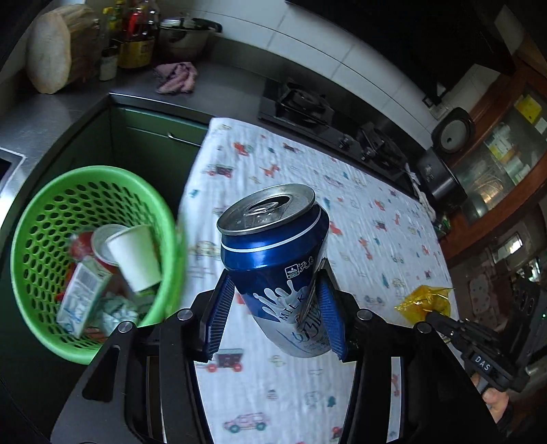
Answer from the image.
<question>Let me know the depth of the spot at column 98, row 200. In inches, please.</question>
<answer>10.0 in</answer>
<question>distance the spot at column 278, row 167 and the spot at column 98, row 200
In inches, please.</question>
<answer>13.4 in</answer>
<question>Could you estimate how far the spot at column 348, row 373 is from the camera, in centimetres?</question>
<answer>23.3 cm</answer>
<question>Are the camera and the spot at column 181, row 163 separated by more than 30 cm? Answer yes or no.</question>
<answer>Yes</answer>
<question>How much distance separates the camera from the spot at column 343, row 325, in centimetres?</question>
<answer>6.9 cm</answer>
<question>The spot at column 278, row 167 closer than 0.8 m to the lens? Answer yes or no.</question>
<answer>Yes</answer>
